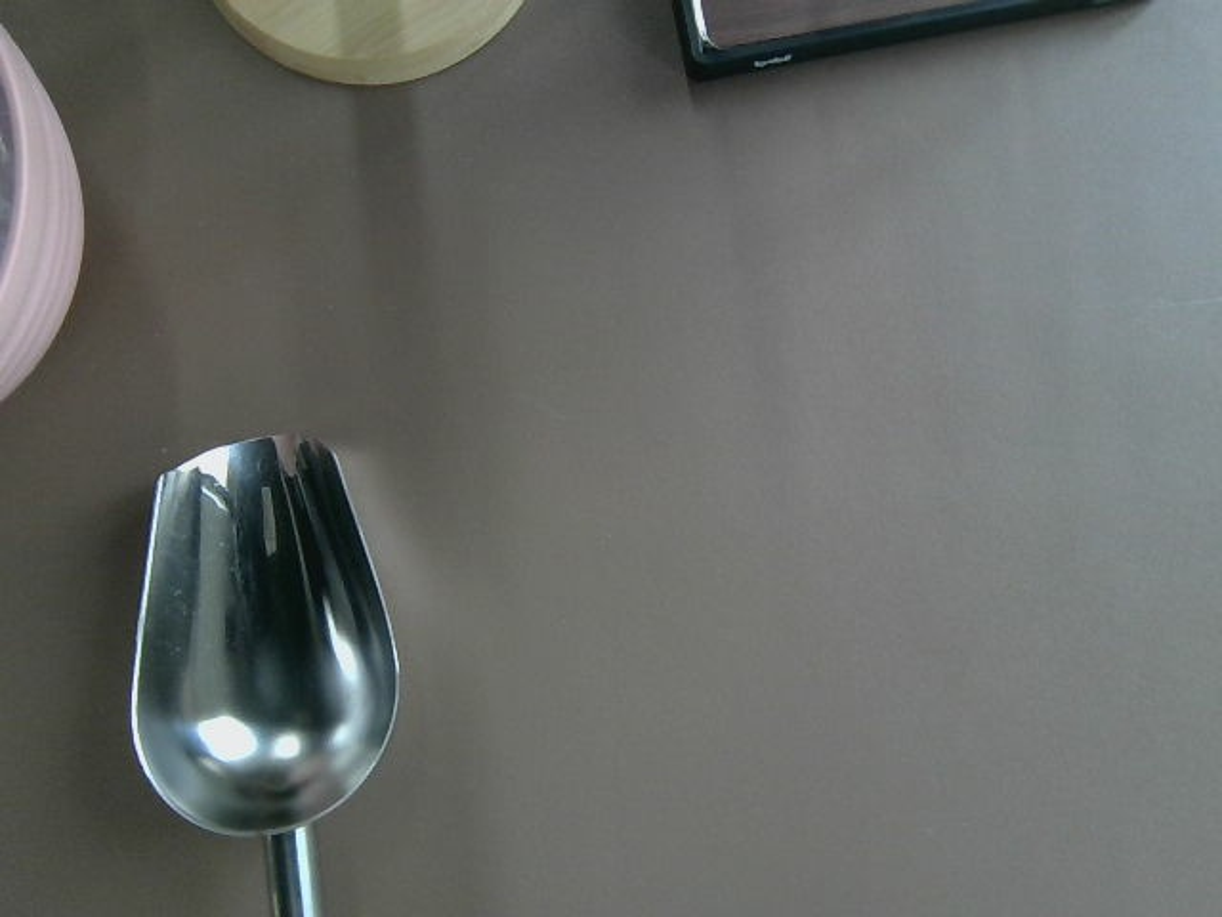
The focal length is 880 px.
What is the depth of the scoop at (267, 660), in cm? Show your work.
Real size ≈ 14.9 cm
Edge pixels: (251, 835), (288, 436)
Apparent size = √((288 - 251)² + (835 - 436)²) = 401 px
Depth = focal length · real size / apparent size = 880 · 14.9 / 401 = 32.7 cm
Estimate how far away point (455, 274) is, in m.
0.364
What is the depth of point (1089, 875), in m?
0.361
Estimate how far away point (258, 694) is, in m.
0.332
